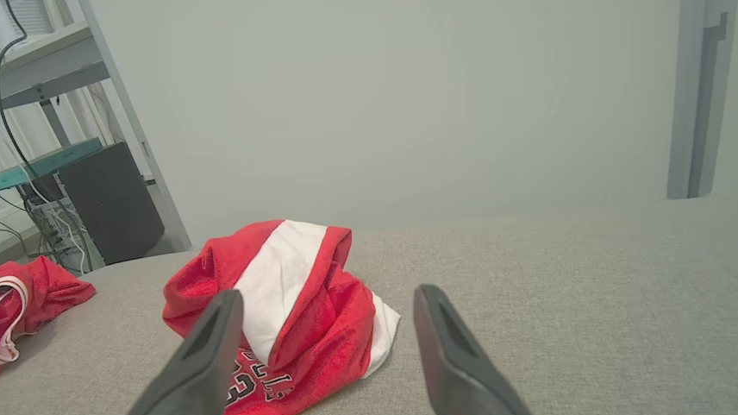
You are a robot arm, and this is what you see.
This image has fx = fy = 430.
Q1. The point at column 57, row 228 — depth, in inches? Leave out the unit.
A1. 56.0

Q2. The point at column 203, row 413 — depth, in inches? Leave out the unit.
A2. 2.9

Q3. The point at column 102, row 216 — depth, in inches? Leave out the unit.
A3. 59.9

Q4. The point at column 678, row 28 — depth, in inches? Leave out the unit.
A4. 25.0

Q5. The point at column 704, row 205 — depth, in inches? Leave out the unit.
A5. 16.5

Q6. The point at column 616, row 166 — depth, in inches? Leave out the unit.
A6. 28.2

